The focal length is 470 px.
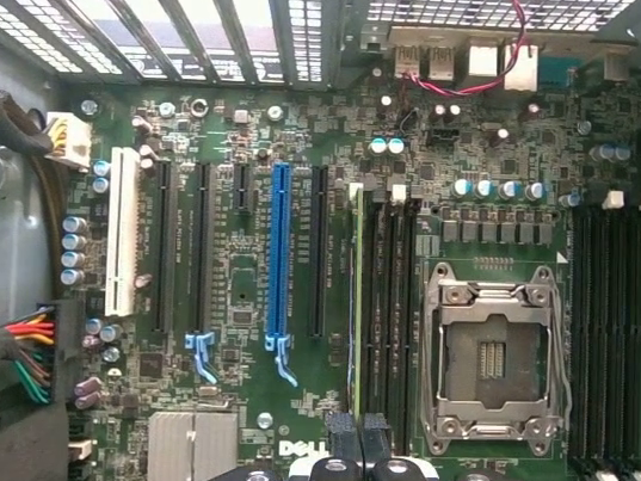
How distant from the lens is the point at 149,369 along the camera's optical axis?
250 mm

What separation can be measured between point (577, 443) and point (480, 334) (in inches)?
3.11

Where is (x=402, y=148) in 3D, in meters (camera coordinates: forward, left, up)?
(0.251, -0.044, 0.049)

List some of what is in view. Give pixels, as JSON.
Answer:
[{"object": "seemingly green ram", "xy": [358, 308]}]

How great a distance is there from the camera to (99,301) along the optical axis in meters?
0.25

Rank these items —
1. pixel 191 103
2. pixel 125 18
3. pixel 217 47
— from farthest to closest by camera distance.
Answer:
1. pixel 191 103
2. pixel 217 47
3. pixel 125 18

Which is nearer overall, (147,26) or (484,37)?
(147,26)

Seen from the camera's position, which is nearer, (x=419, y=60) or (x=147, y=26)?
(x=147, y=26)

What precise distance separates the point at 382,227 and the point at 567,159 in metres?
0.11

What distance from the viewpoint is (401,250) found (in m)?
0.25

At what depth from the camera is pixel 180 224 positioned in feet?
0.83

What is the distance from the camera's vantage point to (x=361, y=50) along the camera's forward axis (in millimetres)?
235

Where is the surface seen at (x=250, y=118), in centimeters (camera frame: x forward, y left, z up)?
(25.8, 3.8, 6.6)

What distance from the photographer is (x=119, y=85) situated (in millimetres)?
259

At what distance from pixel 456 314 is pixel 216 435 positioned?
0.461 ft

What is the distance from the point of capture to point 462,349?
24.8cm

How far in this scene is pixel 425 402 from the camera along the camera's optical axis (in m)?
0.25

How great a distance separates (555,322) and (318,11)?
19.6 cm
